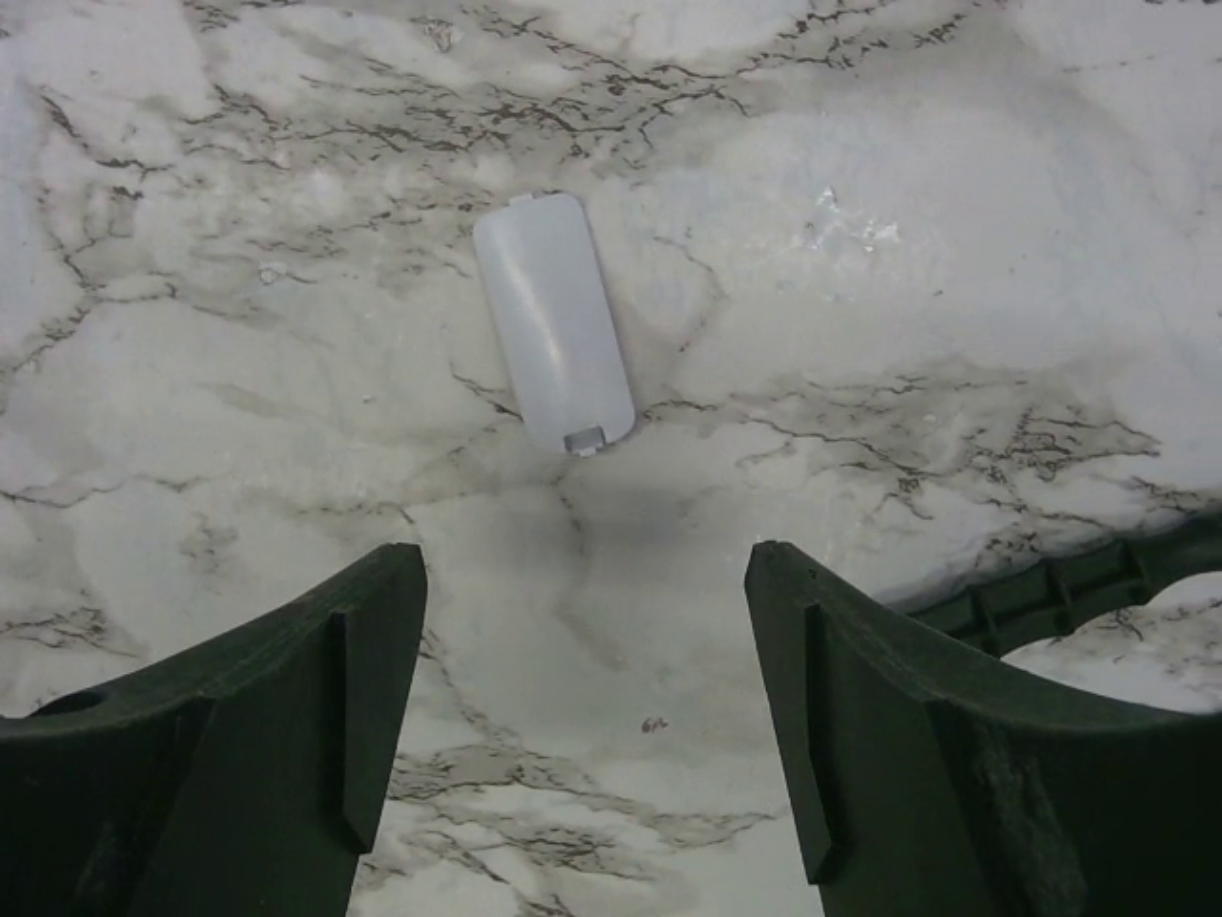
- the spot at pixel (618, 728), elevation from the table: 0 millimetres
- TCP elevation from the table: 49 millimetres
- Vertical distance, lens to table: 190 millimetres
